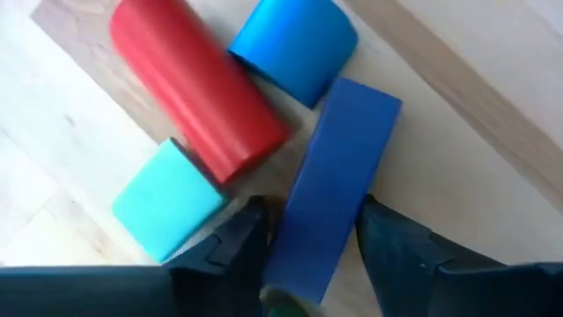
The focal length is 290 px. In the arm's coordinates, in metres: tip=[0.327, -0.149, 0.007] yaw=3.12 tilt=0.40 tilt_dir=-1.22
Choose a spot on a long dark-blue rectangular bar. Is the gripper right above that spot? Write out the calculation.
Long dark-blue rectangular bar: pixel (334, 184)
Going straight down, the gripper lands at: (310, 210)
Gap right in the picture ≈ 0.009 m
Gap up in the picture ≈ 0.011 m
Picture right, in the arm's axes = (cos(yaw), sin(yaw)) = (cos(3.12), sin(3.12)) = (-1.000, 0.022)
Picture up, in the arm's axes = (-sin(yaw), cos(yaw)) = (-0.022, -1.000)
Move = gap right * picture right + gap up * picture up = 0.009 * (-1.000, 0.022) + 0.011 * (-0.022, -1.000) = (-0.009, -0.011) m
Goal = tip + move = (0.327, -0.149) + (-0.009, -0.011) = (0.318, -0.160) m
Distance to move = sqrt((-0.009)^2 + (-0.011)^2) = 0.014 m
Lined up (within 0.02 m)? 0.014 < 0.02, so yes
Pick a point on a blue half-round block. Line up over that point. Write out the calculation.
Blue half-round block: pixel (295, 44)
Going straight down, the gripper lands at: (310, 210)
Gap right in the picture ≈ -0.003 m
Gap up in the picture ≈ 0.056 m
Picture right, in the arm's axes = (cos(yaw), sin(yaw)) = (cos(3.12), sin(3.12)) = (-1.000, 0.022)
Picture up, in the arm's axes = (-sin(yaw), cos(yaw)) = (-0.022, -1.000)
Move = gap right * picture right + gap up * picture up = -0.003 * (-1.000, 0.022) + 0.056 * (-0.022, -1.000) = (0.002, -0.056) m
Goal = tip + move = (0.327, -0.149) + (0.002, -0.056) = (0.329, -0.205) m
Distance to move = sqrt(0.002^2 + (-0.056)^2) = 0.056 m
Already lined up (within 0.02 m)? 0.056 >= 0.02, so no
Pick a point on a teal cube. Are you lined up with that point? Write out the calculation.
Teal cube: pixel (167, 198)
Going straight down, the gripper lands at: (310, 210)
Gap right in the picture ≈ -0.047 m
Gap up in the picture ≈ 0.006 m
Picture right, in the arm's axes = (cos(yaw), sin(yaw)) = (cos(3.12), sin(3.12)) = (-1.000, 0.022)
Picture up, in the arm's axes = (-sin(yaw), cos(yaw)) = (-0.022, -1.000)
Move = gap right * picture right + gap up * picture up = -0.047 * (-1.000, 0.022) + 0.006 * (-0.022, -1.000) = (0.047, -0.007) m
Goal = tip + move = (0.327, -0.149) + (0.047, -0.007) = (0.374, -0.156) m
Distance to move = sqrt(0.047^2 + (-0.007)^2) = 0.048 m
Lined up (within 0.02 m)? 0.048 >= 0.02, so no
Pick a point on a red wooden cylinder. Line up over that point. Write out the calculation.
Red wooden cylinder: pixel (198, 88)
Going straight down, the gripper lands at: (310, 210)
Gap right in the picture ≈ -0.032 m
Gap up in the picture ≈ 0.040 m
Picture right, in the arm's axes = (cos(yaw), sin(yaw)) = (cos(3.12), sin(3.12)) = (-1.000, 0.022)
Picture up, in the arm's axes = (-sin(yaw), cos(yaw)) = (-0.022, -1.000)
Move = gap right * picture right + gap up * picture up = -0.032 * (-1.000, 0.022) + 0.040 * (-0.022, -1.000) = (0.031, -0.041) m
Goal = tip + move = (0.327, -0.149) + (0.031, -0.041) = (0.358, -0.190) m
Distance to move = sqrt(0.031^2 + (-0.041)^2) = 0.051 m
Already lined up (within 0.02 m)? 0.051 >= 0.02, so no
